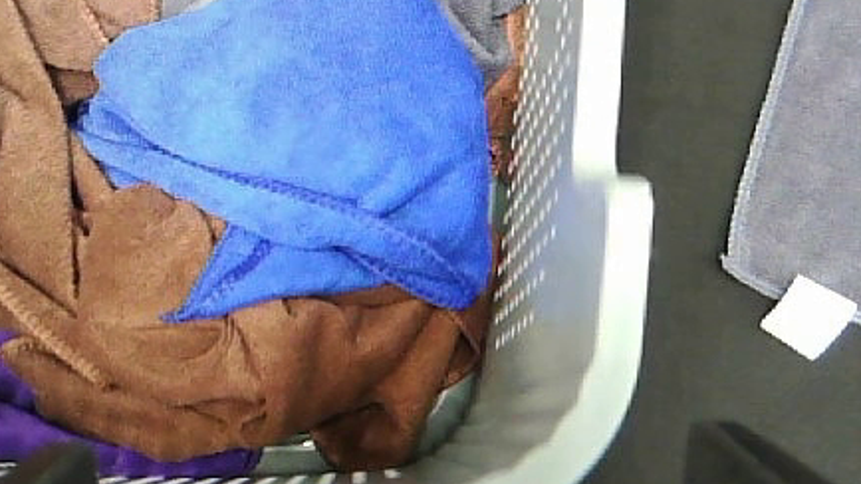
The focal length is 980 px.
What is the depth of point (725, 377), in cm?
39.8
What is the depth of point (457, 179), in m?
0.347
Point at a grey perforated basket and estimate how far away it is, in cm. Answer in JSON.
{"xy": [558, 375], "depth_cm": 23.1}
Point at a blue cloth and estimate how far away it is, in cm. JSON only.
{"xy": [308, 108], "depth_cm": 35.3}
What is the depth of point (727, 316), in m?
0.403
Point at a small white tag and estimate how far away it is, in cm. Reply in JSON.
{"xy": [810, 316], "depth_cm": 40.2}
